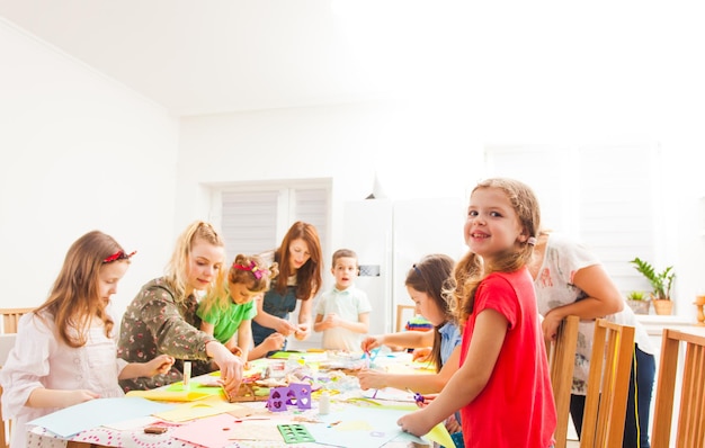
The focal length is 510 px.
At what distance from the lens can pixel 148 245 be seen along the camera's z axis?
16.1ft

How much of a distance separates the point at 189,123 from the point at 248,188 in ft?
3.05

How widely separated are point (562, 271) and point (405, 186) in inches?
108

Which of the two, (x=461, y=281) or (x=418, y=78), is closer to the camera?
(x=461, y=281)

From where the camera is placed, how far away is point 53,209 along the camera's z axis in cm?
392

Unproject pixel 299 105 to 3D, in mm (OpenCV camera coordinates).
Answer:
(-518, -1151, 4965)

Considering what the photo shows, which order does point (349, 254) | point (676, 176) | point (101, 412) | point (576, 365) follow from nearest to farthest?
point (101, 412)
point (576, 365)
point (349, 254)
point (676, 176)

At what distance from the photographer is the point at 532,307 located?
49.7 inches

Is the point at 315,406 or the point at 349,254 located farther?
the point at 349,254

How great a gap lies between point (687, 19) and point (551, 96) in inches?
49.9

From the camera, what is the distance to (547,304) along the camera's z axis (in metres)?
2.01

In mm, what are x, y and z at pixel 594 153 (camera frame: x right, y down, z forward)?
(2147, -625, 4555)

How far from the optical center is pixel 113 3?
128 inches

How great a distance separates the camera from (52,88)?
3938 mm

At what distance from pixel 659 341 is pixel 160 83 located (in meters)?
4.58

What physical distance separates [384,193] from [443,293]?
2773 millimetres

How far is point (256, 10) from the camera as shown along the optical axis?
3.30 meters

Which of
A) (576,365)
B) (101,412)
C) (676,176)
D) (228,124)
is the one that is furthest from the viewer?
(228,124)

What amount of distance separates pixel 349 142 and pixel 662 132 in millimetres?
2681

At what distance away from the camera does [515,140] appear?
183 inches

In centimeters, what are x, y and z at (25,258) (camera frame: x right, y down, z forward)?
(-234, 25, 367)

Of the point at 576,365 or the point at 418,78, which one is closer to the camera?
the point at 576,365

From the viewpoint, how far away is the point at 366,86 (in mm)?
4516
